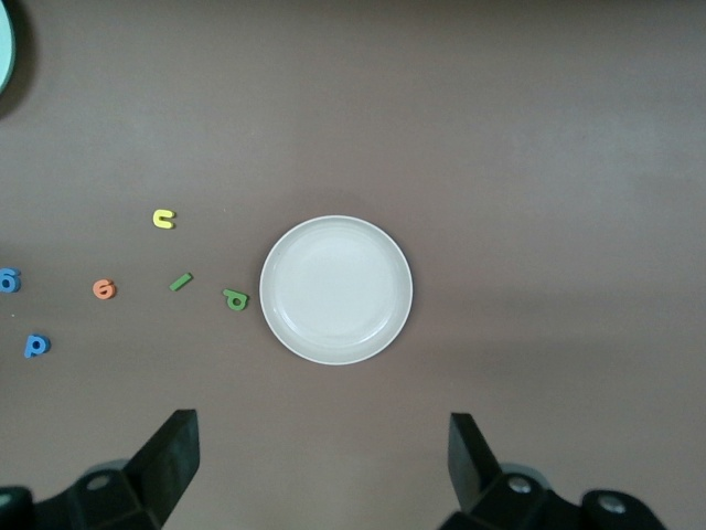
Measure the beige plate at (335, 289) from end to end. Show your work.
Physical span: about 20.2 cm
Edge pixels: (259, 290), (413, 290)
Span in pixels = 413 - 259 = 154 px
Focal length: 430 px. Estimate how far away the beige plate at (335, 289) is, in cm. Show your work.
Depth = focal length * physical span / span in pixels = 430 * 20.2 / 154 = 56.4 cm
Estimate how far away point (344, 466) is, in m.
0.619
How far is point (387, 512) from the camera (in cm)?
63.1
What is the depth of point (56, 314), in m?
0.580
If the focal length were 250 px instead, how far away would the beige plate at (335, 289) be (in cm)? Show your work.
Depth = focal length * physical span / span in pixels = 250 * 20.2 / 154 = 32.8 cm
